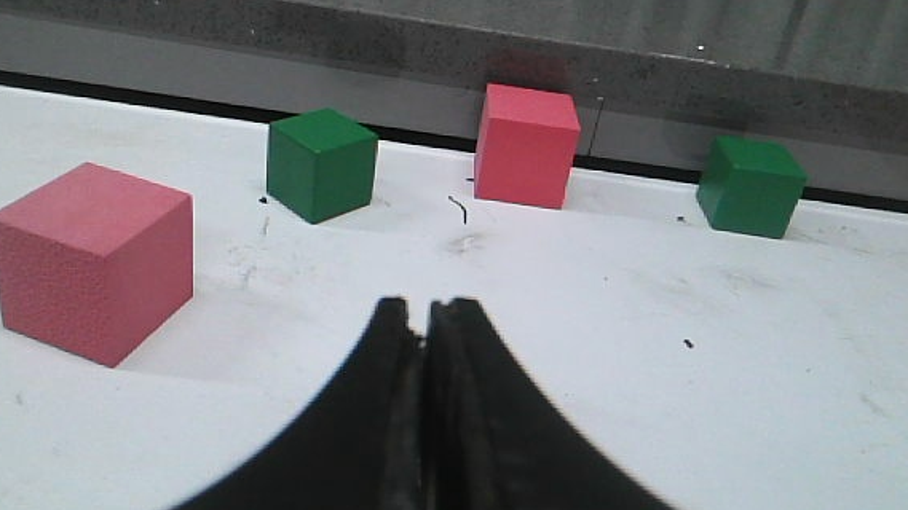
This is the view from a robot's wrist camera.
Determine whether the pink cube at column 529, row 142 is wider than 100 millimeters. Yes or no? no
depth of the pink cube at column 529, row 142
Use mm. About 502 millimeters.
